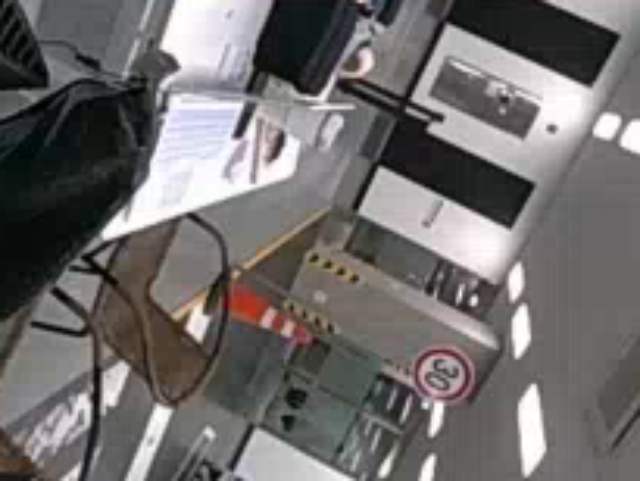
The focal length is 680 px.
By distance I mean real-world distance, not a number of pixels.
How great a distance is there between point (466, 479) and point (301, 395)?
3.415 m

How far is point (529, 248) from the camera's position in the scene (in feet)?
28.631

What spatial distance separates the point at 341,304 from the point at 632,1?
4.766 m

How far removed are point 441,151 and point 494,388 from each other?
303.5 cm

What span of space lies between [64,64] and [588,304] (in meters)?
5.068

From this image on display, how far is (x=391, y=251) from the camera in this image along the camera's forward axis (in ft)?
28.685

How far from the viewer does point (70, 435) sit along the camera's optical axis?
10.958 ft

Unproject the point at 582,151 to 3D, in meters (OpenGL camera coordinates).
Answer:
(3.118, 1.054, -8.250)

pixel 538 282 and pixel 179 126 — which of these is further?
pixel 538 282

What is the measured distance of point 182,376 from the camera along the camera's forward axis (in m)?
2.196

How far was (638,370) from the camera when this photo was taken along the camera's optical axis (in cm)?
397.9

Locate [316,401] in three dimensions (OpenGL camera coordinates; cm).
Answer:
(-5.3, -221.1, -916.3)

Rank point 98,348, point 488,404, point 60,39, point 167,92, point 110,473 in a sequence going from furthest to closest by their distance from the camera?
point 488,404, point 110,473, point 60,39, point 98,348, point 167,92

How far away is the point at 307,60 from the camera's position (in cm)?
133.9

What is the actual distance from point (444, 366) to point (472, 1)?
4558mm

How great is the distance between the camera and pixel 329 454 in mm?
9302

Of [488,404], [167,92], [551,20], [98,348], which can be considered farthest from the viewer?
[551,20]

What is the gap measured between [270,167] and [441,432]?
23.312 feet

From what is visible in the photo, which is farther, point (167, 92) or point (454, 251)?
point (454, 251)

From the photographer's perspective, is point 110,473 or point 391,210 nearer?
point 110,473

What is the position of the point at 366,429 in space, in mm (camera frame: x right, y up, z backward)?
(631, -2598, -9166)

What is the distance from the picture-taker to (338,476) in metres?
9.346

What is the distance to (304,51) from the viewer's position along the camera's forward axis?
4.396 feet
